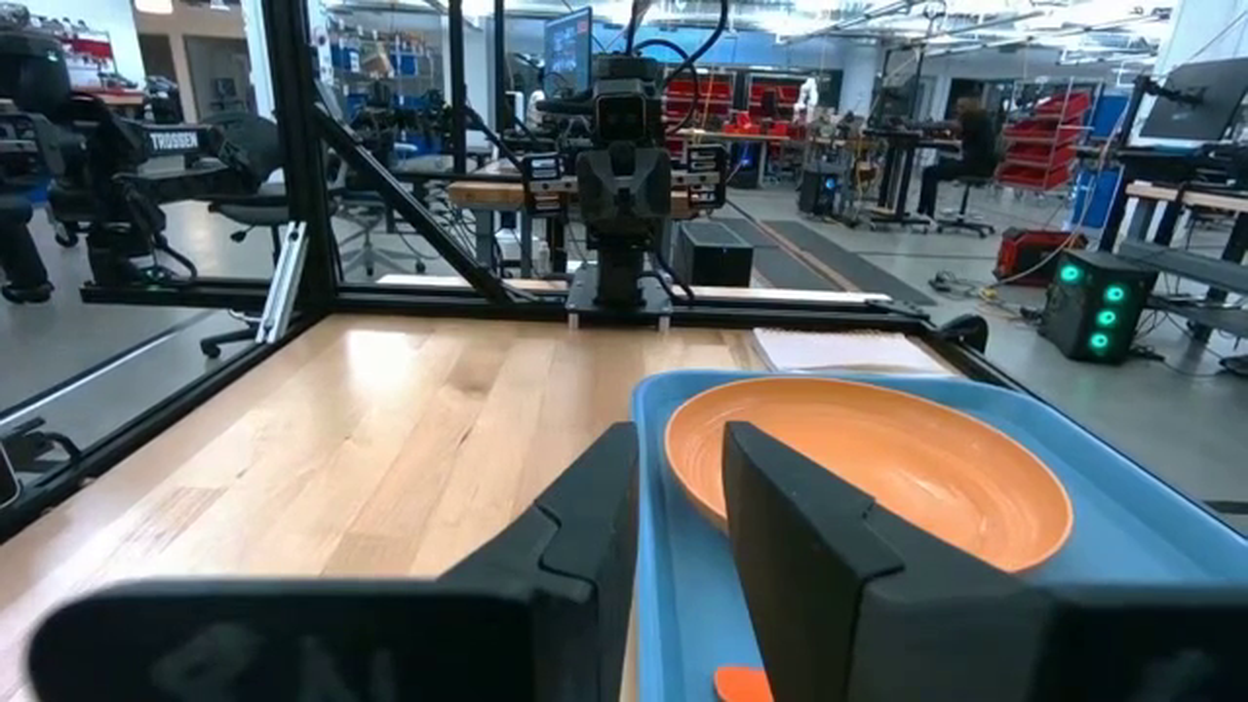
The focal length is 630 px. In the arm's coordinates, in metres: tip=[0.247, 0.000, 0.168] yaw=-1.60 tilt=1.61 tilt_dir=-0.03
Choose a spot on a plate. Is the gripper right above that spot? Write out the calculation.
Plate: at (942, 468)
Where the gripper would land: below the picture
Gap right in the picture ≈ 0.223 m
Gap up in the picture ≈ 0.302 m
Picture right, in the arm's axes = (cos(yaw), sin(yaw)) = (cos(-1.60), sin(-1.60)) = (-0.029, -1.000)
Picture up, in the arm's axes = (-sin(yaw), cos(yaw)) = (1.000, -0.029)
Move = gap right × picture right + gap up × picture up = 0.223 × (-0.029, -1.000) + 0.302 × (1.000, -0.029) = (0.296, -0.232) m
Target = tip + move = (0.247, 0.000) + (0.296, -0.232) = (0.543, -0.232) m
Distance to move = √(0.296² + (-0.232)²) = 0.376 m
Lined up (within 0.02 m)? 0.376 ≥ 0.02, so no
